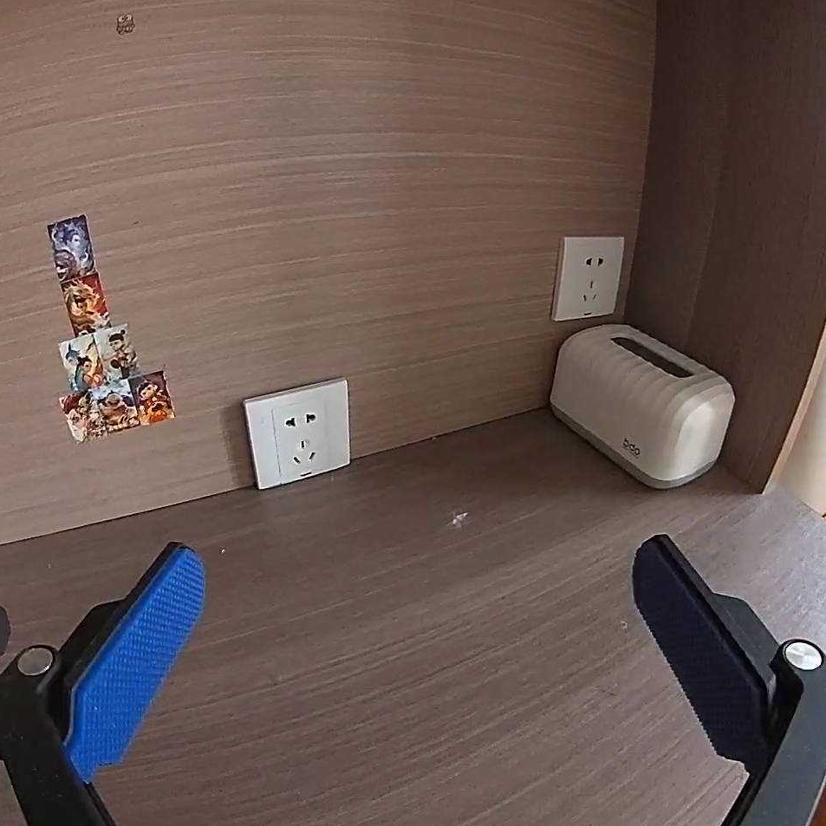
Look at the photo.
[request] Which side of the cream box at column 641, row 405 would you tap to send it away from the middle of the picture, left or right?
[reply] Left.
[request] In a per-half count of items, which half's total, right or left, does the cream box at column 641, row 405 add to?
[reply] Right.
